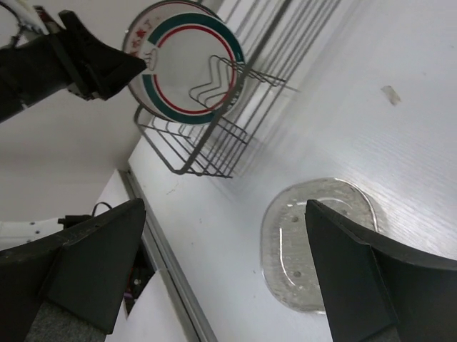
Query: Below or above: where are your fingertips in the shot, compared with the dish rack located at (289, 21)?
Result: In the shot, the fingertips are below the dish rack located at (289, 21).
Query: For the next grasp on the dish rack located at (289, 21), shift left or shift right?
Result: Right, I think.
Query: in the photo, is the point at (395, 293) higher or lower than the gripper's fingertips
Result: The point at (395, 293) is lower in the photo.
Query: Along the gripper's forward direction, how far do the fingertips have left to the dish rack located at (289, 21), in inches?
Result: Approximately 16.8 in.
